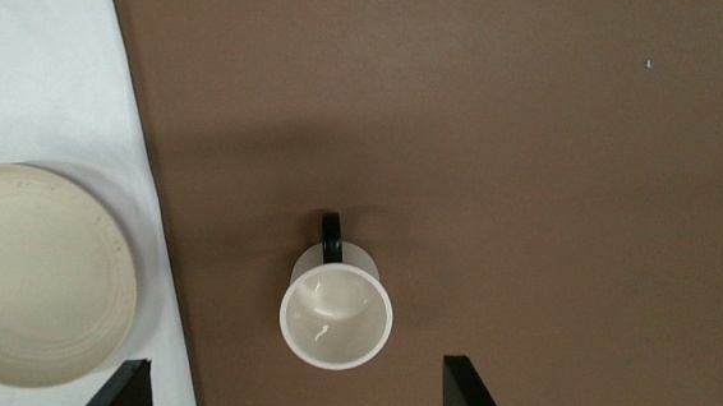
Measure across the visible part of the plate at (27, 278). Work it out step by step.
Real size ≈ 22.2 cm
Edge pixels: (27, 166), (27, 386)
Size in the image = 386 − 166 = 220 px
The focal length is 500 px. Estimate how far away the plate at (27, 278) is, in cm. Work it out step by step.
Depth = focal length × real size ÷ size in the image = 500 × 22.2 ÷ 220 = 50.5 cm
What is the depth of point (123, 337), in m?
0.487
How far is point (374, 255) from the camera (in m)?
0.495
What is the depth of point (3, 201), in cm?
47.1
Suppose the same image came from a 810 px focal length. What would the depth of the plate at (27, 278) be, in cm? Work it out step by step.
Depth = focal length × real size ÷ size in the image = 810 × 22.2 ÷ 220 = 81.7 cm
